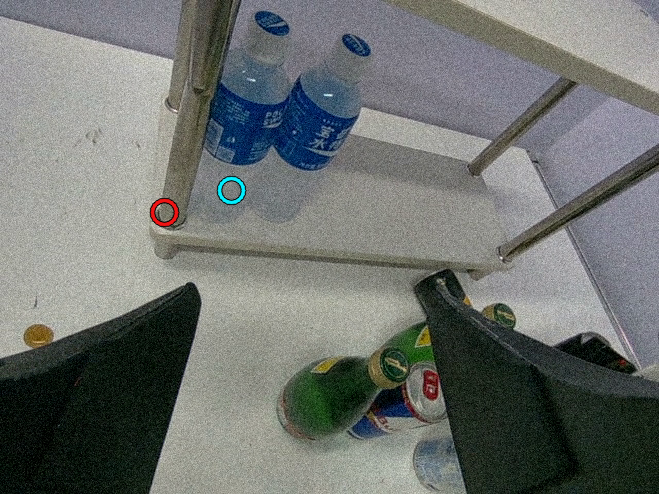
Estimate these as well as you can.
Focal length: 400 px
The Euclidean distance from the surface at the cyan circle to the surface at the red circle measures 2.6 inches.
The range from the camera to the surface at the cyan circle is 15.2 inches.
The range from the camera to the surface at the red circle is 15.0 inches.
